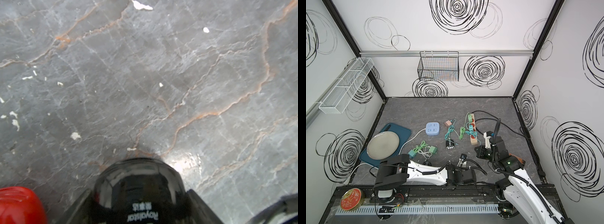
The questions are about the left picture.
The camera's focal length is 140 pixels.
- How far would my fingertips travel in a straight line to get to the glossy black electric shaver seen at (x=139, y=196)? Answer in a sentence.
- The distance from the fingertips to the glossy black electric shaver seen at (x=139, y=196) is 2.5 cm.
